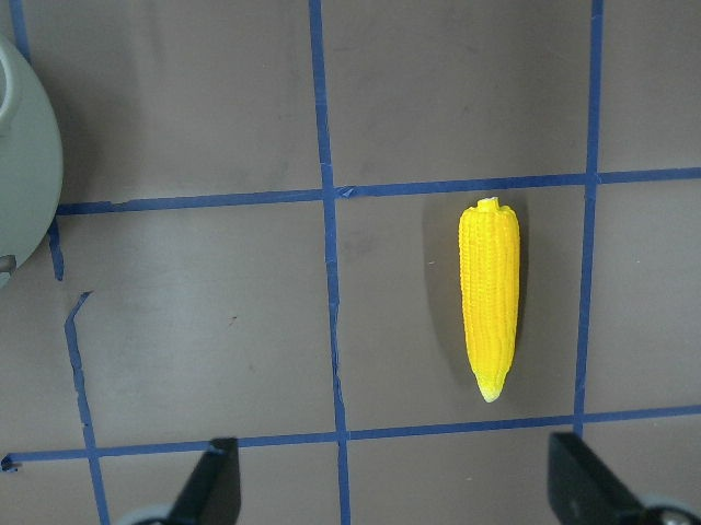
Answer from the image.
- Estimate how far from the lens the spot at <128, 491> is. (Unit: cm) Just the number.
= 51.0
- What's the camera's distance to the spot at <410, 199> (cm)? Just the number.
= 45.4
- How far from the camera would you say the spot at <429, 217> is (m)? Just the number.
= 0.459
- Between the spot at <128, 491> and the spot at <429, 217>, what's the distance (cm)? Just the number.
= 40.4
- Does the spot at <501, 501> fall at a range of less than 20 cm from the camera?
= nope
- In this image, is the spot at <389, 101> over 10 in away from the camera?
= yep
